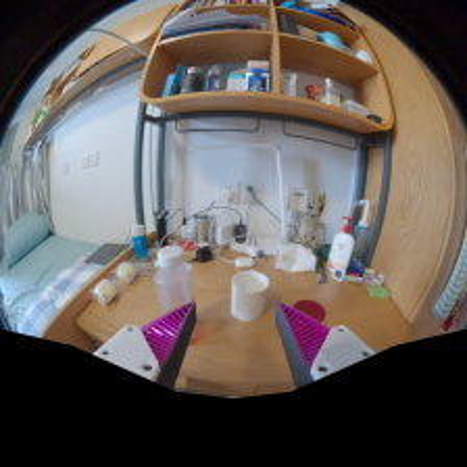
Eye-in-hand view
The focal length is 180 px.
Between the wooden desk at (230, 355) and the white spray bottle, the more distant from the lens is the white spray bottle.
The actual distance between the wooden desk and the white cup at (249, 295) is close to 12 cm.
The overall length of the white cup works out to 11 cm.
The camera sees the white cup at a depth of 33 cm.
